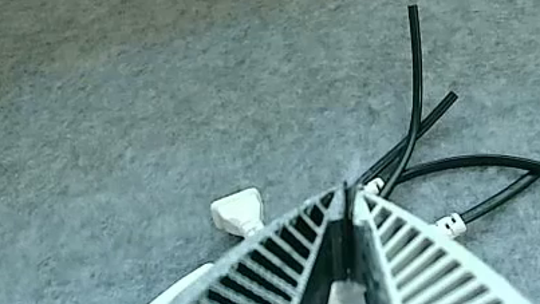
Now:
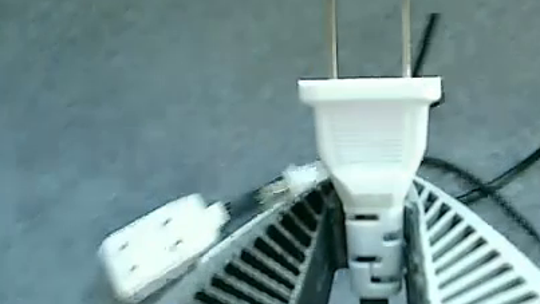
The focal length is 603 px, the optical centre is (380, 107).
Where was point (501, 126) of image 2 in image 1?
[535, 107]
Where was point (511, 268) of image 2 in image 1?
on the gripper
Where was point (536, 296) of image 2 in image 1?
on the gripper
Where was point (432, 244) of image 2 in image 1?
on the gripper
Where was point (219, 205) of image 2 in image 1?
hidden
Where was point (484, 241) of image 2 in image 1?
on the gripper
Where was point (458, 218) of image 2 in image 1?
on the gripper
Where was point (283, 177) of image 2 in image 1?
hidden
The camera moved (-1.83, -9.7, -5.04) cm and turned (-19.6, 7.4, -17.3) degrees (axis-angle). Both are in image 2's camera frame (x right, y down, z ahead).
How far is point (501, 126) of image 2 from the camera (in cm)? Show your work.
Same point in image 1: (535, 107)
Lens distortion: small
With the camera's turn undone = (535, 107) rotated by (19.6, -7.4, 17.3) degrees = (485, -65)
Shift in y = -65 - 126 = -191 px
Pixels from centre = -65 - 107 = -172 px
Depth = (focal length × move down - pixels from centre × move ahead) / shift = (603 × (-9.7) - (-172) × (-5.04)) / (-191) = (-5849.1 - 866.88) / (-191) = -6715.98 / (-191) = 35.2 cm
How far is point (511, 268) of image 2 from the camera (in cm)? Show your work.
Same point in image 1: it moves with the camera, so can't triangulate
Estimated depth ≈ 10.0 cm
